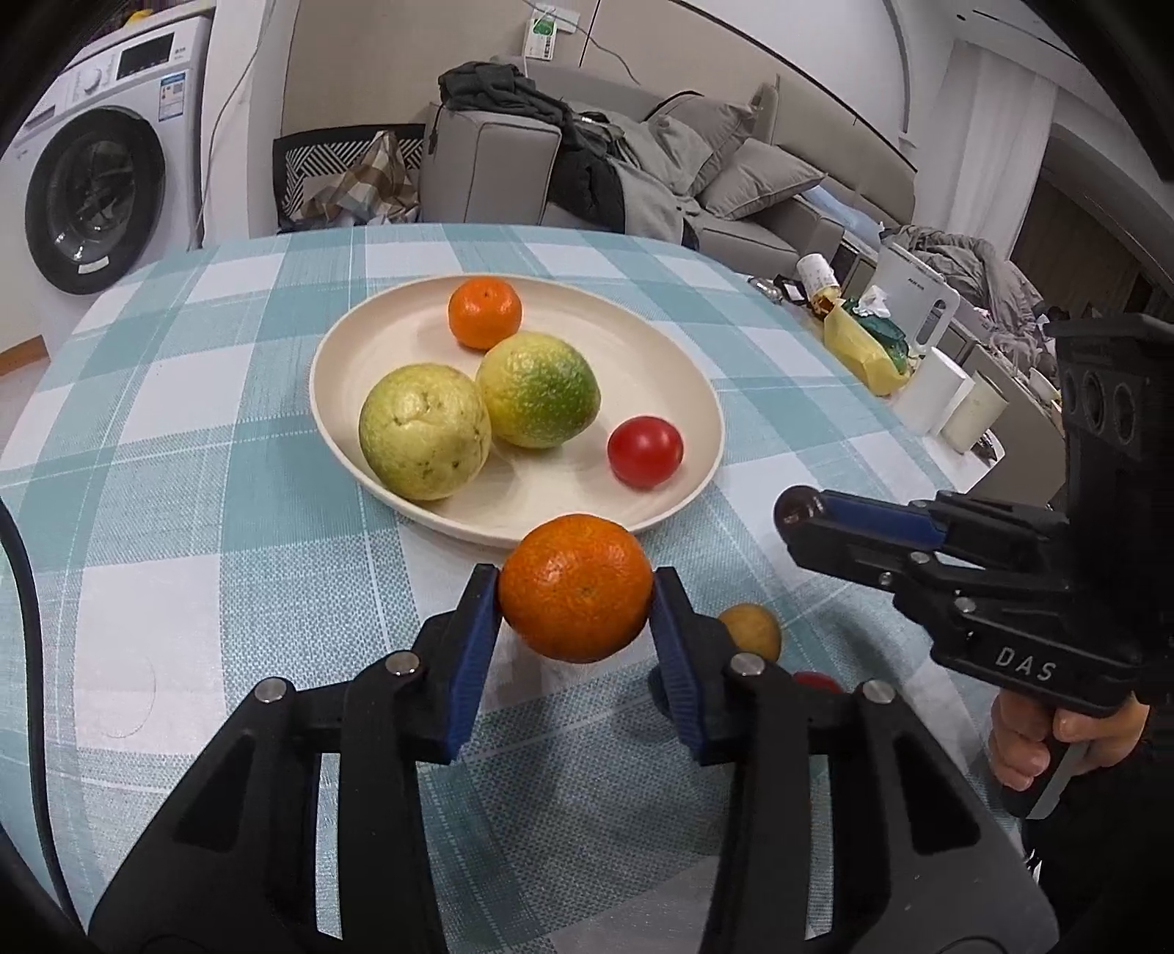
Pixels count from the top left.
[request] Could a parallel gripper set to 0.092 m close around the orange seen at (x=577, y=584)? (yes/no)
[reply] Yes
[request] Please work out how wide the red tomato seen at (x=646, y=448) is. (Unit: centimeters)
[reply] About 3.2 cm
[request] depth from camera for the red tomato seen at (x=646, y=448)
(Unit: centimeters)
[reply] About 18.4 cm
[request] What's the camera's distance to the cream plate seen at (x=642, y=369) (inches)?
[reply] About 10.3 in
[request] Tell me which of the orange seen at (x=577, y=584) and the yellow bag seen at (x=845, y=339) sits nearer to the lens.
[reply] The orange
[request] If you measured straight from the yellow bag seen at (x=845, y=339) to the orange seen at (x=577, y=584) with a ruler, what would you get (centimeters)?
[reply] About 65.8 cm
